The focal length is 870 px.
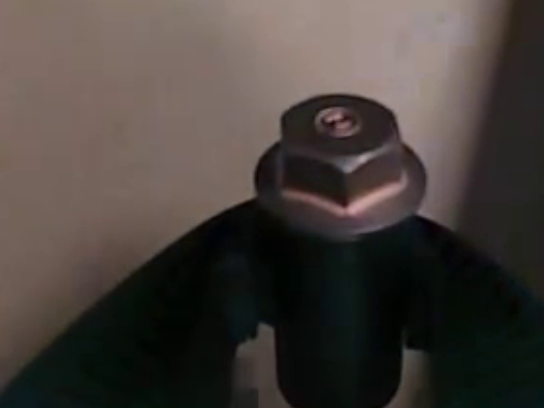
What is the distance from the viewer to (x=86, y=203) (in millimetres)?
176

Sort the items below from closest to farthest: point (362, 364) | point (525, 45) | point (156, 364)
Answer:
point (156, 364)
point (362, 364)
point (525, 45)

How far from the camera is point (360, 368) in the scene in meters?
0.125

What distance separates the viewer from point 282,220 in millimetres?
110

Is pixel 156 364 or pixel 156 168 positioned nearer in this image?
pixel 156 364

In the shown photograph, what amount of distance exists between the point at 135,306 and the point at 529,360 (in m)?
0.047

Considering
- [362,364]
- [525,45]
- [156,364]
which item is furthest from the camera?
[525,45]

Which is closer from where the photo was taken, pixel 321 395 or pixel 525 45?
pixel 321 395

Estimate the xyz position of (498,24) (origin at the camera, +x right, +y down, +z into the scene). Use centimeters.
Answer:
(4.6, -3.7, 17.3)

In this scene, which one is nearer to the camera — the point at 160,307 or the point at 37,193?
the point at 160,307

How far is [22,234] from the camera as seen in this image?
0.577 ft

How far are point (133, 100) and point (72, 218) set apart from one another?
2.6 cm

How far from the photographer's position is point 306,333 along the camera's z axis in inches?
4.81

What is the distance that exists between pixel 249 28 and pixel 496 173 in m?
0.058

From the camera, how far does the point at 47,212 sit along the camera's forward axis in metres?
0.176

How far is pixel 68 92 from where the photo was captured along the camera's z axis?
0.591ft

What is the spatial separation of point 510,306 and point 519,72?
3.05 inches

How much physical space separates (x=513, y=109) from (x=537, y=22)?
2.0 cm

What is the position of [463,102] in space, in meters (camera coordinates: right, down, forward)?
(0.038, -0.020, 0.171)

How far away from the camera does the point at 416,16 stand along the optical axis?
0.576 ft

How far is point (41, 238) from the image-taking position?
17.5 cm

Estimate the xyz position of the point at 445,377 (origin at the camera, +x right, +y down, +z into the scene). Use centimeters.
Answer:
(1.9, 1.9, 9.5)
